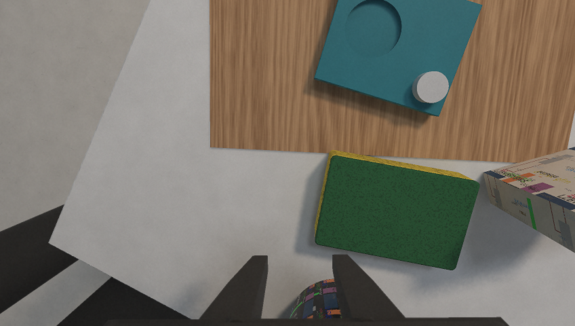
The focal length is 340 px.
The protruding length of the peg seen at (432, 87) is 12 millimeters.
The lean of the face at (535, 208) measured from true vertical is 0 deg.
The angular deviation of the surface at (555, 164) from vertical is 0 deg.
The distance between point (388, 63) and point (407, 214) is 112 millimeters.
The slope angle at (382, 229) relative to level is 0 deg.
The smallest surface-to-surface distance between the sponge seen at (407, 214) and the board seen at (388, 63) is 40 millimeters.
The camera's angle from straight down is 12 deg.
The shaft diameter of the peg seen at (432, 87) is 22 millimeters.
